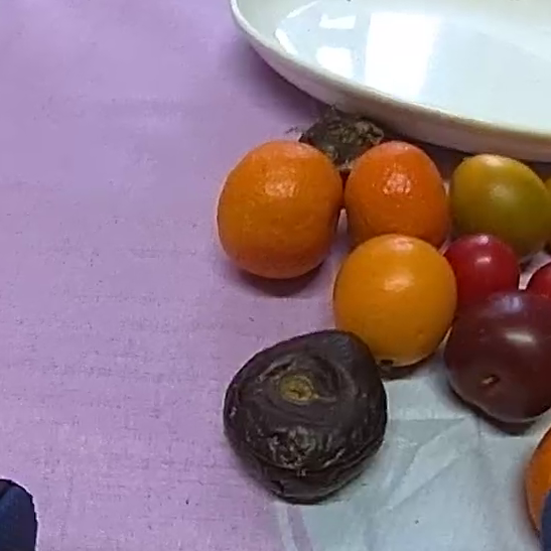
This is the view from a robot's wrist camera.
The wrinkled dark fruit at (304, 408) width? (Unit: m) Digits only.

0.042

Is it the wrinkled dark fruit at (304, 408) or the white plate at (460, 53) that's farther from the camera?

white plate

